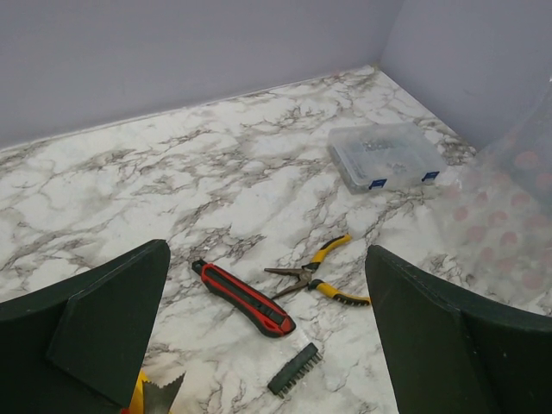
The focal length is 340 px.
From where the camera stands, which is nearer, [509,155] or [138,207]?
[138,207]

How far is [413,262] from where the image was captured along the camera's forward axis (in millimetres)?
543

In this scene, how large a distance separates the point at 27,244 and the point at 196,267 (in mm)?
230

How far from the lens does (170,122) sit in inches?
25.28

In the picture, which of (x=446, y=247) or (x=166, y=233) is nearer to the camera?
(x=166, y=233)

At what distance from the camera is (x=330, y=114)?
2.435 ft

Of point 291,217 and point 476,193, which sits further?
point 476,193

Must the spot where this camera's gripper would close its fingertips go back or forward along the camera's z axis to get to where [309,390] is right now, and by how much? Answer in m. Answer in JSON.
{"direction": "forward", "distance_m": 0.256}

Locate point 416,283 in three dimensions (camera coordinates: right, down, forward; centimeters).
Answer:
(4.0, 2.1, 9.7)

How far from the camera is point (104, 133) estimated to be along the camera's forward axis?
596 mm

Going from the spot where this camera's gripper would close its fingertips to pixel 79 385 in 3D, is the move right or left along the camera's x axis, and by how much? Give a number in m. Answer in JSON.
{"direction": "left", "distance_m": 0.044}

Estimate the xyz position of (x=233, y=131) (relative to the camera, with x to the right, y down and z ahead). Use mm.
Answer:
(-87, -154, 655)

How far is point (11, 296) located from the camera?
1.343 ft

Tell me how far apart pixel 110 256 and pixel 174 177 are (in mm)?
166

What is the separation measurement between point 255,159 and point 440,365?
22.11 inches

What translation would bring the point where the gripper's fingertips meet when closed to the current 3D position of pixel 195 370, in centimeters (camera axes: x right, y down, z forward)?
(-9.2, 16.9, 24.7)

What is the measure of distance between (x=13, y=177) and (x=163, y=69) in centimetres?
29.6

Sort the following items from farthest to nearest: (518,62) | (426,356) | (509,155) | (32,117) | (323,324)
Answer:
1. (509,155)
2. (518,62)
3. (32,117)
4. (323,324)
5. (426,356)

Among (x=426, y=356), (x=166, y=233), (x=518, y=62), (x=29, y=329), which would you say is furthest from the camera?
(x=518, y=62)

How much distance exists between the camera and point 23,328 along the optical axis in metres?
0.07

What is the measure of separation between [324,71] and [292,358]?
0.68 meters

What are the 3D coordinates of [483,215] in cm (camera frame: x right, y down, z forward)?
(39.0, 0.8, 63.6)

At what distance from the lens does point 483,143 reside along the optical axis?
76.8 cm

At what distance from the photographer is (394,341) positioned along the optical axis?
111mm

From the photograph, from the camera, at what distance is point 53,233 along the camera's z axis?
0.47 meters

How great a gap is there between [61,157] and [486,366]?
2.089 ft

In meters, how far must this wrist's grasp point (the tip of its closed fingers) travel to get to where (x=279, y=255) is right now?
0.36
